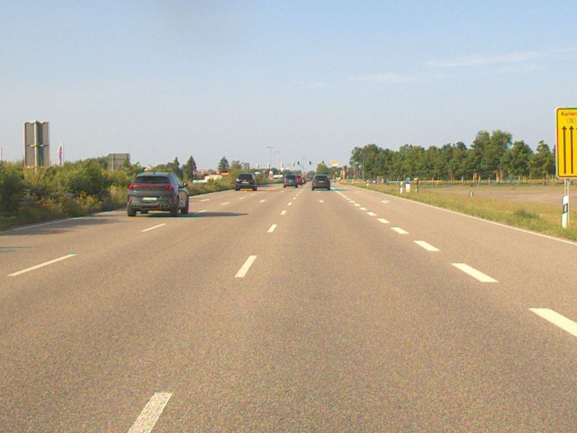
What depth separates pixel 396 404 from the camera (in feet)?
21.6

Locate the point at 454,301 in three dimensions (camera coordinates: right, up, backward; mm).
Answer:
(2112, -1023, -12113)

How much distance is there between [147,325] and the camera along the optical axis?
33.5 ft

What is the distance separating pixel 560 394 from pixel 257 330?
148 inches

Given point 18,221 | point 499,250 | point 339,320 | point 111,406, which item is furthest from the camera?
point 18,221

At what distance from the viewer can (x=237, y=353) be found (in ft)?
27.8

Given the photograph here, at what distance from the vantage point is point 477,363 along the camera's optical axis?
787cm

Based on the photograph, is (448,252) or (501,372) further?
(448,252)

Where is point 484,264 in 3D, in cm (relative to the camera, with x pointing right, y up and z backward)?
(356, -83, -1724)

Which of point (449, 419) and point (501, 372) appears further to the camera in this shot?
point (501, 372)

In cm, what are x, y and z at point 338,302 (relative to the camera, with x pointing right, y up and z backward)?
(62, -102, -1194)

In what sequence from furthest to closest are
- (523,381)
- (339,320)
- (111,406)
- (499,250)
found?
(499,250), (339,320), (523,381), (111,406)

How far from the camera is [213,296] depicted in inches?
495

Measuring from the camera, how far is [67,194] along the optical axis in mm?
39721

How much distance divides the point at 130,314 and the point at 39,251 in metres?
9.87

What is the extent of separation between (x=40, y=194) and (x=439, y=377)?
95.7ft

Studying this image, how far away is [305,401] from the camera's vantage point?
6.73 meters

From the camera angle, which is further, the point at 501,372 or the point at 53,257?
the point at 53,257

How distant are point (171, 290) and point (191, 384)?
611cm

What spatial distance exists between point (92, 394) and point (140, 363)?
120cm

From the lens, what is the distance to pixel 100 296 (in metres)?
12.7

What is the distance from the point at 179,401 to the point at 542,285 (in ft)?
27.4

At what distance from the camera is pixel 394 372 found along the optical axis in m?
7.65
